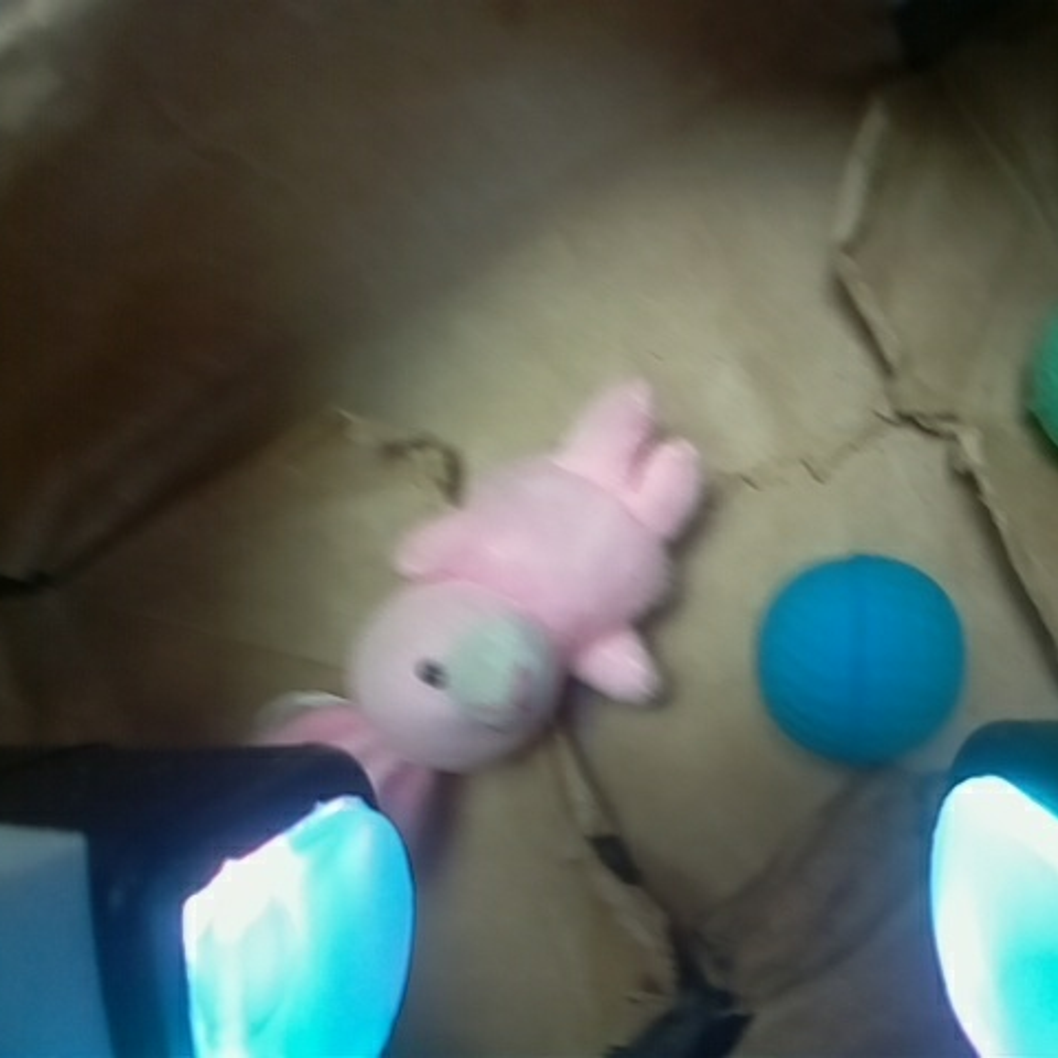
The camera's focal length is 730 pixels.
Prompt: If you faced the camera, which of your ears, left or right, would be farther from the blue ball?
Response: Right

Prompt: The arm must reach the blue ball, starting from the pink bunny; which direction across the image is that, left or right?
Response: Right

